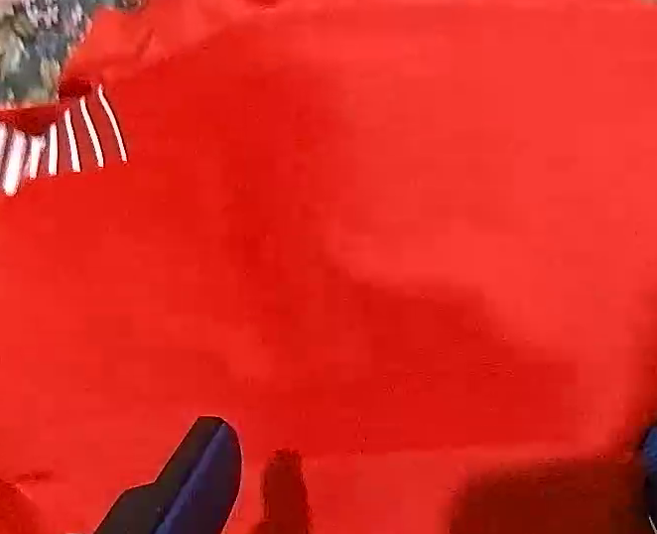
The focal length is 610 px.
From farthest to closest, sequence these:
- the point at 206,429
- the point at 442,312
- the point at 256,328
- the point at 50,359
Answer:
the point at 50,359 > the point at 256,328 > the point at 442,312 > the point at 206,429

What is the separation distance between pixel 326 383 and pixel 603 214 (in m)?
0.07

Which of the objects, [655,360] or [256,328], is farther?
[256,328]

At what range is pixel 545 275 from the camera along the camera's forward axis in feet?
0.42

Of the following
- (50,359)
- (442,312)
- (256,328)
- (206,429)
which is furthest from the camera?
(50,359)

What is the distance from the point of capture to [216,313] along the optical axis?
0.16m

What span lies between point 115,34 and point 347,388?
1.078 ft

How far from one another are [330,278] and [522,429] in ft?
0.19

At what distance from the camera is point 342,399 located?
137 mm

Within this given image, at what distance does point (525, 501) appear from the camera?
0.362 feet

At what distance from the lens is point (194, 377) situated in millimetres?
155

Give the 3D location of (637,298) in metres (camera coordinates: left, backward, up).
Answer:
(-0.066, -0.120, -0.007)

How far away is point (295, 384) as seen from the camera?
0.14m

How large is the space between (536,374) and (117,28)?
36.0 centimetres

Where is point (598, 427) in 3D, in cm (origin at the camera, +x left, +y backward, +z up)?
(-5.4, -11.2, -3.3)

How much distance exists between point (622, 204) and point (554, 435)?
2.18 inches

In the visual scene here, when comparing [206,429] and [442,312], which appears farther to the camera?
[442,312]

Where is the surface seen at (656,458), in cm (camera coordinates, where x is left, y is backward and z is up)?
(-5.7, -9.4, -3.4)

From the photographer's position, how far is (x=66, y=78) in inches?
15.39

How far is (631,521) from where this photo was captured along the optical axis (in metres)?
0.10

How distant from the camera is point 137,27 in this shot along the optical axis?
13.94 inches

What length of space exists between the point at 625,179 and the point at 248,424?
4.24 inches
